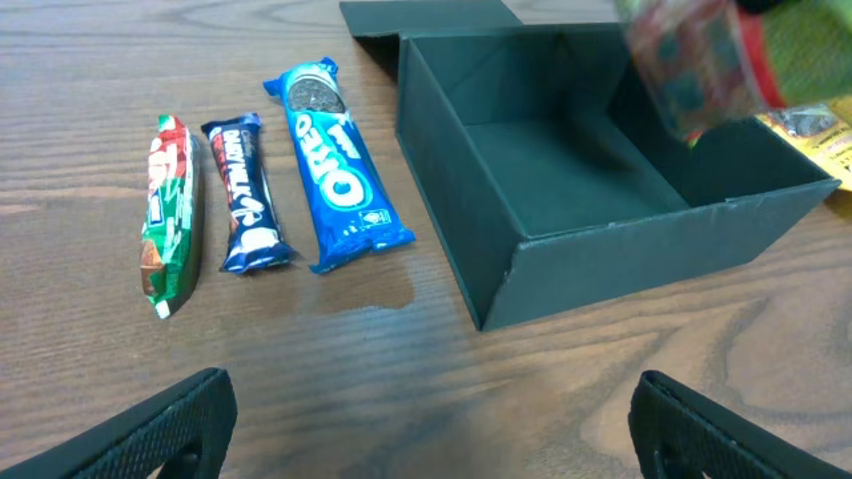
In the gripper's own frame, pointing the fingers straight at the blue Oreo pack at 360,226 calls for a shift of 1.5 inches to the left and 1.0 inches down.
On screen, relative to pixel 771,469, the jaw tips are higher.
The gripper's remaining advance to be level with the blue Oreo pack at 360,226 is 5.7 inches.
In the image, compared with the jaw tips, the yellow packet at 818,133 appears higher.
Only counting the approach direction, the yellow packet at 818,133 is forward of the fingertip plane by 11.7 inches.
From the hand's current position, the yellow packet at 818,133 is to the right.
